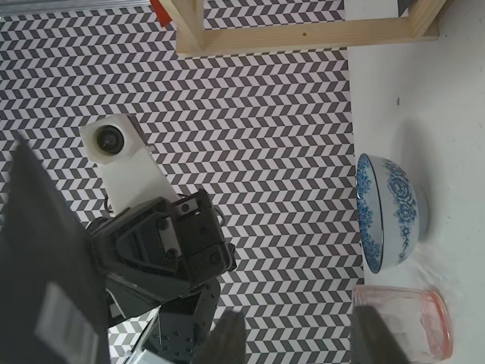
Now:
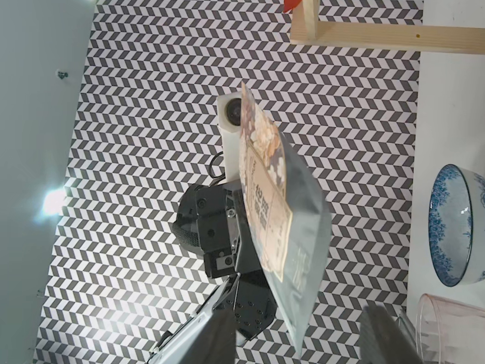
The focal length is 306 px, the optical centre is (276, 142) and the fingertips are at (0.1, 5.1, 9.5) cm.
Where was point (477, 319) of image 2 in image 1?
[402, 301]
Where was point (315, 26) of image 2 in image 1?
[196, 37]
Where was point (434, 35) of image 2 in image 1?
[320, 32]
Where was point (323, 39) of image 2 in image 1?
[210, 49]
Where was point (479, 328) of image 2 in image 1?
[406, 308]
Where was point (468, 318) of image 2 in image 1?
[394, 301]
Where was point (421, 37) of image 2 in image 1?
[308, 35]
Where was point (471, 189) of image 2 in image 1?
[378, 177]
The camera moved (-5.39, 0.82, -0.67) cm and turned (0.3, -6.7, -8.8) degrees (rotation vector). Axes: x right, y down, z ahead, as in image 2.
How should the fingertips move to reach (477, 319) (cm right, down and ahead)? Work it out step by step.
Same point in image 1: (402, 301)
Lens distortion: small
Corrected for the turn = (402, 301) rotated by (-0.3, 6.7, 8.8) degrees = (418, 333)
Disparity in x = 418 - 477 = -59 px
Pixels from centre = 418 - 276 = 142 px
Depth = (focal length * move right - pixels from centre * move ahead) / disparity = (306 * (-5.39) - 142 * (-0.67)) / (-59) = (-1649.34 - (-95.14)) / (-59) = -1554.2 / (-59) = 26.3 cm
Right of the camera ~ 17.1 cm
Down from the camera ~ 14.2 cm
From the fingertips = (right, down, depth) - fingertips = (17.1, 14.2, 26.3) - (0.1, 5.1, 9.5) = (17.0, 9.1, 16.8) cm
Is that point where the fingertips would close? no
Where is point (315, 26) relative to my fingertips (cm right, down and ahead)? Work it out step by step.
Same point in image 1: (196, 37)
Lens distortion: small
Corrected for the turn = (196, 37) rotated by (-0.3, 6.7, 8.8) degrees = (250, 33)
Disparity in x = 250 - 315 = -65 px
Pixels from centre = 250 - 276 = -26 px
Depth = (focal length * move right - pixels from centre * move ahead) / disparity = (306 * (-5.39) - (-26) * (-0.67)) / (-65) = (-1649.34 - 17.42) / (-65) = -1666.76 / (-65) = 25.6 cm
Right of the camera ~ 3.2 cm
Down from the camera ~ -9.2 cm
From the fingertips = (right, down, depth) - fingertips = (3.2, -9.2, 25.6) - (0.1, 5.1, 9.5) = (3.1, -14.3, 16.1) cm
Is that point where the fingertips would close? no
